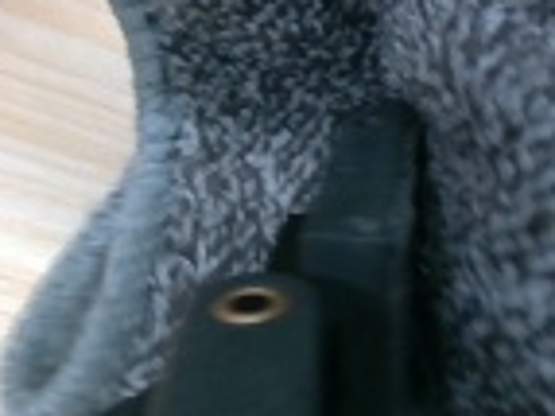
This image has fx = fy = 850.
(1) As seen in the photo, which lies farther from the camera: the spot at [91, 266] or the spot at [448, 312]?
Solution: spot at [91, 266]
(2) What's the depth to the spot at [5, 153] (centimeters)?
Solution: 15.2
(3) I'm trying to tell which is farther from the camera, the spot at [327, 87] or the spot at [98, 87].
Solution: spot at [98, 87]
